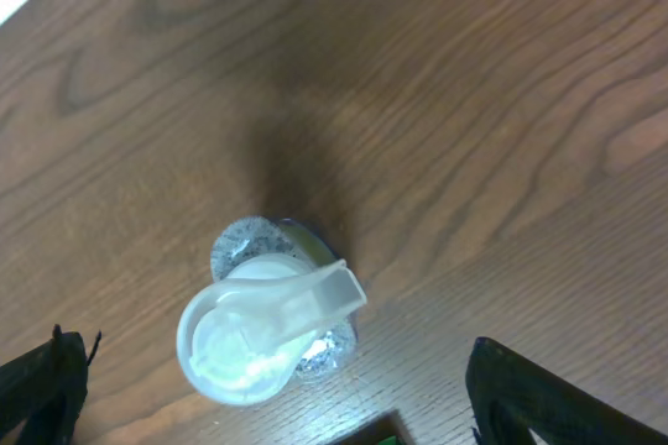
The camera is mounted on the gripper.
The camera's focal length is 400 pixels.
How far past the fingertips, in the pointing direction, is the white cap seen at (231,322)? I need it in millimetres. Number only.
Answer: 19
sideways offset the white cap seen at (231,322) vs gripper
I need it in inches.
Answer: left: 0.5
